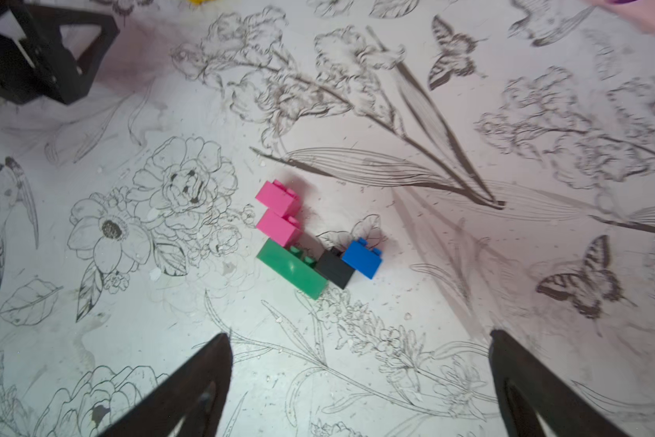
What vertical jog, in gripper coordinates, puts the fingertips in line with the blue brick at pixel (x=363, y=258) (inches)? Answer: down by 2.4in
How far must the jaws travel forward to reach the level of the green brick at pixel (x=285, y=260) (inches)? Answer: 4.7in
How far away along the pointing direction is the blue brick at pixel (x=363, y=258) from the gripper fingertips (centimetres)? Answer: 12.2cm
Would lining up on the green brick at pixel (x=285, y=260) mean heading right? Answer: no
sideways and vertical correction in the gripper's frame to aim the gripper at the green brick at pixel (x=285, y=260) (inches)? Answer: left by 2.7in, down by 2.4in
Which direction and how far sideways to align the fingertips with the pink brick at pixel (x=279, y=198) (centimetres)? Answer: left by 7.6cm
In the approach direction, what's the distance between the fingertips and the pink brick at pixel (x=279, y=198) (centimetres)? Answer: 15.1cm
